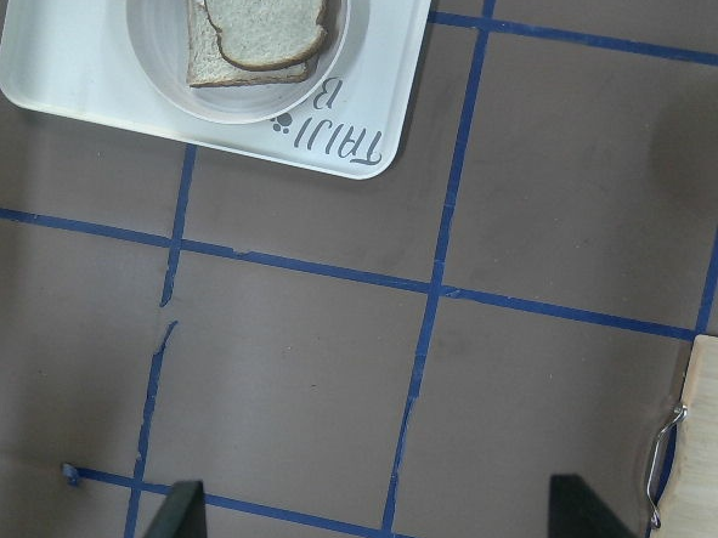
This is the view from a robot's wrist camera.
Q: Could you work out how far sideways the hand must move to line up with the bread near (269, 32) in cm? Tell me briefly.
A: Approximately 6.5 cm left.
Q: To line the tool tip up with the bread near (269, 32), do you move up or down in the image? Tell me briefly.
A: Up, in its own frame.
Q: Tool tip moves 80 cm along its heading. Still short of the bread near (269, 32) afterwards? Yes or no?
A: no
